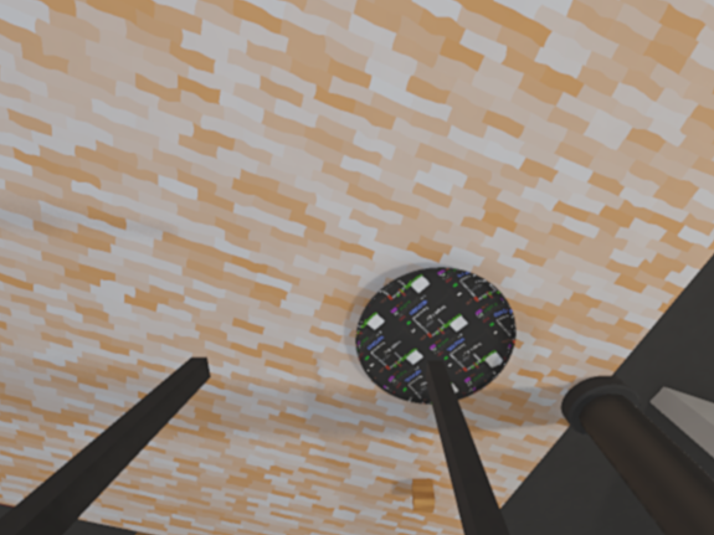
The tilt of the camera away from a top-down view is 19°.
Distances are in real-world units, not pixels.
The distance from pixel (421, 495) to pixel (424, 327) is 0.28 m.
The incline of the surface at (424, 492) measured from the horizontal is 90°.
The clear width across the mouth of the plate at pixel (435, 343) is 0.18 m.
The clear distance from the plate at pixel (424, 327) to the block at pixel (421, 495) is 0.17 m.
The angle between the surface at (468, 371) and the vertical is 88°.
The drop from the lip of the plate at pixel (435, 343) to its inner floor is 0.01 m.
